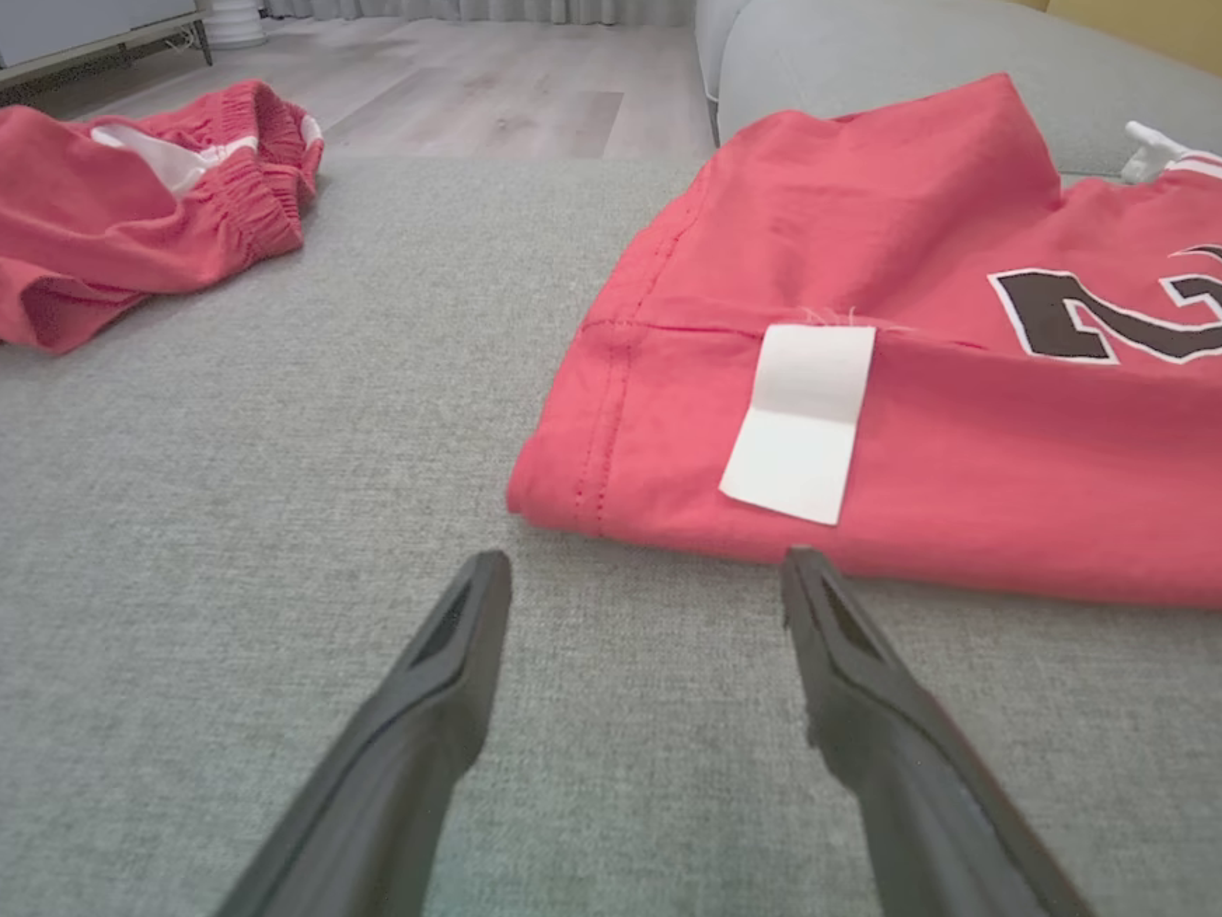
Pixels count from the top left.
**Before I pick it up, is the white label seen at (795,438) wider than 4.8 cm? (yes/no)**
No.

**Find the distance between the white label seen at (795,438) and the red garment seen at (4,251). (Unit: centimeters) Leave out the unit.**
24.8

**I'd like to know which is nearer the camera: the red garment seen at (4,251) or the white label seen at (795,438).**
white label

